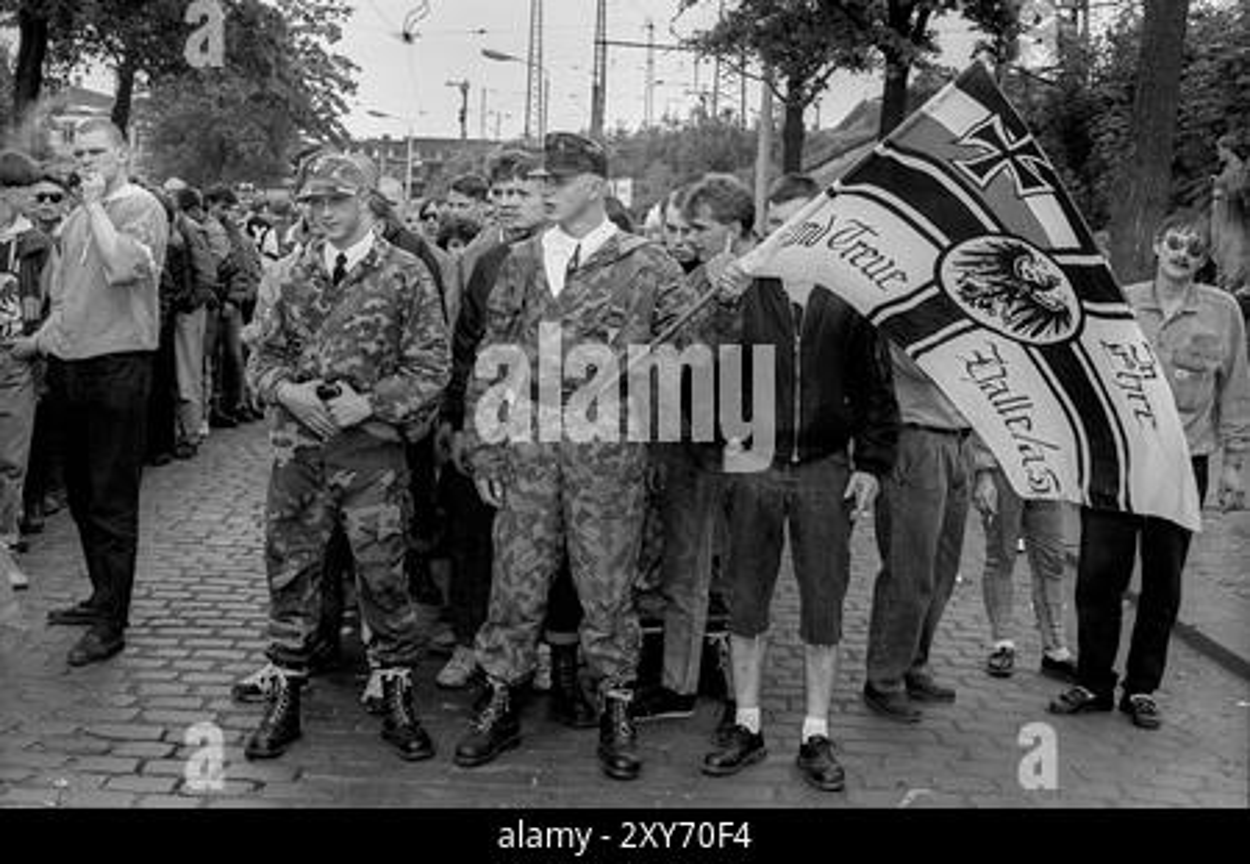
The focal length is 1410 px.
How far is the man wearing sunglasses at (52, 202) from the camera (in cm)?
818.0
